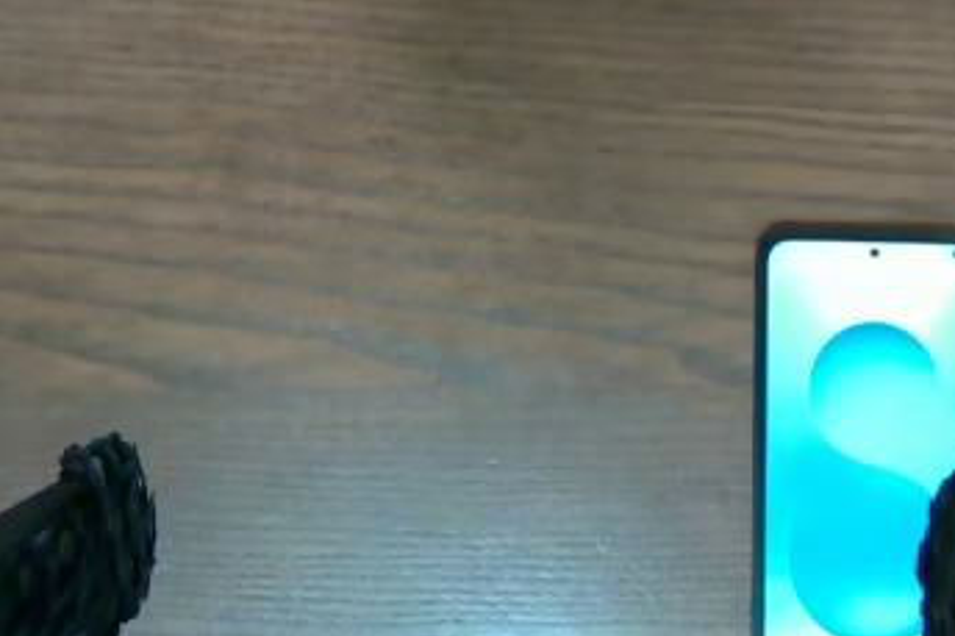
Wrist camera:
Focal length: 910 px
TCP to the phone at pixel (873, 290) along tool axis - 17.9 cm
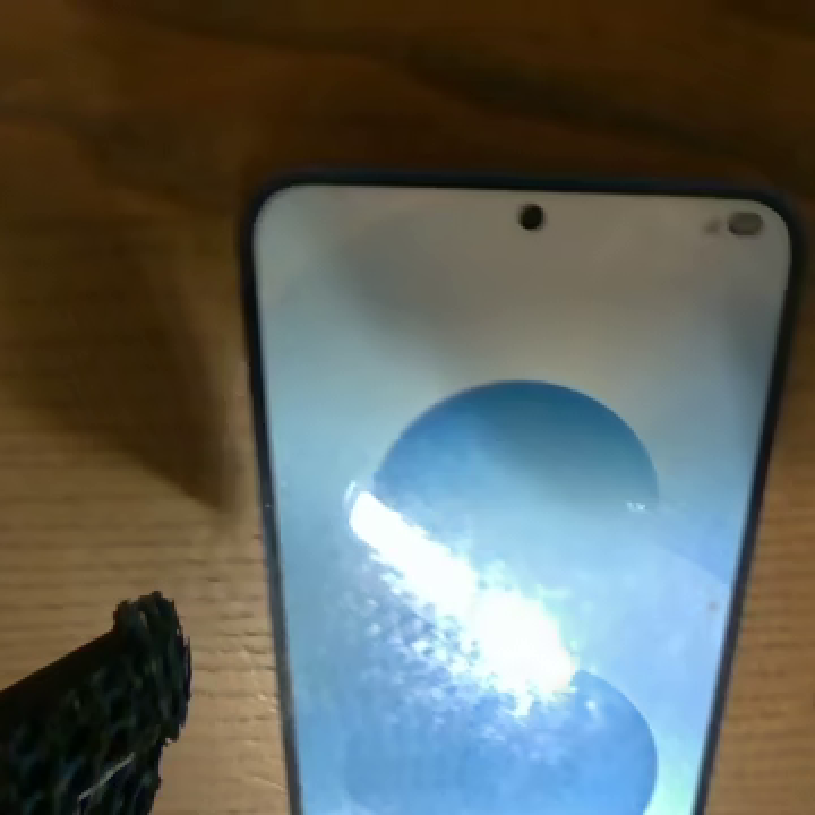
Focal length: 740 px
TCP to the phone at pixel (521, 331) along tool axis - 2.6 cm
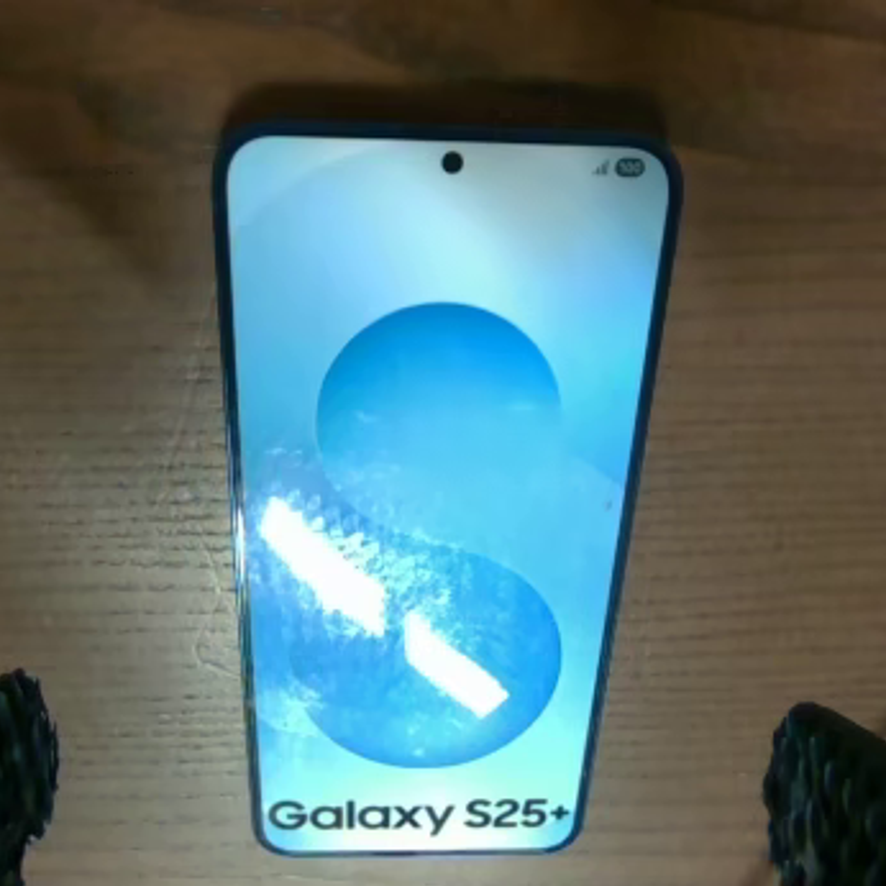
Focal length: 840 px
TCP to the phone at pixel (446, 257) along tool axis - 6.7 cm
